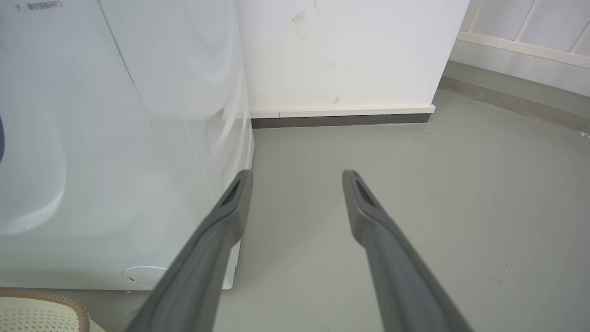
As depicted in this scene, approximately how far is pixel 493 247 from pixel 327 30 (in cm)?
69.4

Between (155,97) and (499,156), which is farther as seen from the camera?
(499,156)

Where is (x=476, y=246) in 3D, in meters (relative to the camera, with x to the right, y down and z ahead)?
(0.398, 0.182, 0.484)

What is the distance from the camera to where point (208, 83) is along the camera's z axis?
326 mm

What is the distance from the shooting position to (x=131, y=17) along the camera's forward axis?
0.504 ft

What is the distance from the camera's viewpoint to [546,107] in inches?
33.98

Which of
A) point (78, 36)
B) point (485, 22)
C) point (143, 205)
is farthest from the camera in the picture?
point (485, 22)

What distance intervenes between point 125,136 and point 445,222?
630 millimetres

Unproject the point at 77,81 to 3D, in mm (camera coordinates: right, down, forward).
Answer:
(-147, -55, 149)

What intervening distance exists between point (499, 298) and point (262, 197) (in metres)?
0.538

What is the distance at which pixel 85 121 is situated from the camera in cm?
16.8

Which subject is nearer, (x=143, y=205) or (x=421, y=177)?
(x=143, y=205)

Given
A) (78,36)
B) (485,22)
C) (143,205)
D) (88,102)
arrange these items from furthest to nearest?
(485,22), (143,205), (88,102), (78,36)

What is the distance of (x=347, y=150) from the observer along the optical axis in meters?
0.758

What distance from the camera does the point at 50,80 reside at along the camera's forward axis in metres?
0.146

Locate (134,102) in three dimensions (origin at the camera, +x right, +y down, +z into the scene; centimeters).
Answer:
(-11.5, -4.4, 16.3)

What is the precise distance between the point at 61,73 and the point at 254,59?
2.079 feet

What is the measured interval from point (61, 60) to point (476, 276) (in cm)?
65.7

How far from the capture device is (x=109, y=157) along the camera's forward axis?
193mm

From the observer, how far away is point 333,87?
2.562ft

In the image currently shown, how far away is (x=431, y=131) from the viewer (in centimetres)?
82.9

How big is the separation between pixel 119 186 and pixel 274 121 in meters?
0.675

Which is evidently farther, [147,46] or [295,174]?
[295,174]
